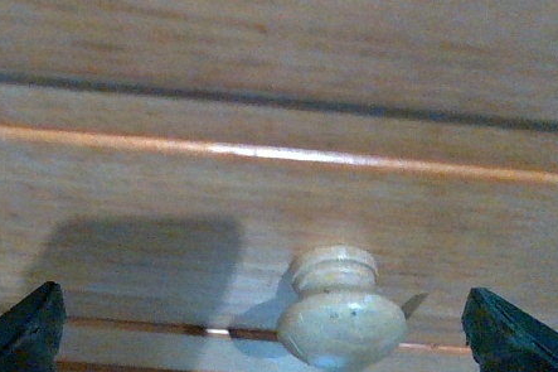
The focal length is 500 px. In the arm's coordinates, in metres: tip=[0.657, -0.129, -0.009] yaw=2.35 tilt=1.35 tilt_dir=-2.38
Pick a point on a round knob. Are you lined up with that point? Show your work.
Round knob: at (340, 310)
Where the gripper would land if it went straight down: (261, 304)
Offset right in the image ≈ 0.011 m
Offset up in the image ≈ -0.008 m
Image right, in the arm's axes = (cos(yaw), sin(yaw)) = (cos(2.35), sin(2.35)) = (-0.703, 0.711)
Image up, in the arm's axes = (-sin(yaw), cos(yaw)) = (-0.711, -0.703)
Move = offset right · image right + offset up · image up = 0.011 · (-0.703, 0.711) + (-0.008) · (-0.711, -0.703) = (-0.002, 0.013) m
Goal = tip + move = (0.657, -0.129) + (-0.002, 0.013) = (0.655, -0.116) m
Distance to move = √((-0.002)² + 0.013²) = 0.013 m
Lined up (within 0.02 m)? 0.013 < 0.02, so yes
